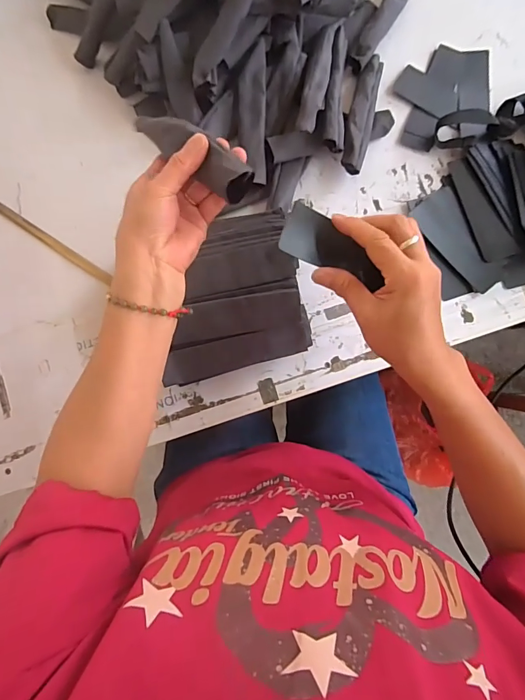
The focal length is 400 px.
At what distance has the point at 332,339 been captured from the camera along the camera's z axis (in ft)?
1.825

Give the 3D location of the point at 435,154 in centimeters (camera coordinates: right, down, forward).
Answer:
(25.0, -28.2, 58.3)

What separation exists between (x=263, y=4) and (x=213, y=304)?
392mm

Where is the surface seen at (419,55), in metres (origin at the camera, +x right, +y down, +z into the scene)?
(0.234, -0.439, 0.603)

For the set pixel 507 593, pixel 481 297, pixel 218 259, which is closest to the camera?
pixel 507 593

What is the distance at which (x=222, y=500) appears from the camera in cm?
39.6

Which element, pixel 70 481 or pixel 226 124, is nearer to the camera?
pixel 70 481

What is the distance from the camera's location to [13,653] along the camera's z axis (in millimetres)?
223

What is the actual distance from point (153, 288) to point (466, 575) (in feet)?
1.114

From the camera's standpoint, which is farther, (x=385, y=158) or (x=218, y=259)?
(x=385, y=158)

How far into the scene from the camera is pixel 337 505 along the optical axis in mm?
378

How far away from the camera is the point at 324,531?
317 mm

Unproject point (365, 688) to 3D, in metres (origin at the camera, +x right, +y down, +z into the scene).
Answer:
(0.054, 0.179, 0.213)

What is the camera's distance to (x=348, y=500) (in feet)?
1.278

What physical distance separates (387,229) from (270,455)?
13.15 inches

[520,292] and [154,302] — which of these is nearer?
[154,302]

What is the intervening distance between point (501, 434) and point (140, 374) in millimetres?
321

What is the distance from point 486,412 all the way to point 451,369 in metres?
0.056

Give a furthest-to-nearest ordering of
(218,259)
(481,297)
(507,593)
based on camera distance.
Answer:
(481,297) > (218,259) > (507,593)

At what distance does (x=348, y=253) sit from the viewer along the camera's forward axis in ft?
1.182

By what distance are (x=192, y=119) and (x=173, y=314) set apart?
0.347 metres

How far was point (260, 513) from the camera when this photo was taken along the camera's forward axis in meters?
0.336

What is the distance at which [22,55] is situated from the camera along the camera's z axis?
2.066 feet
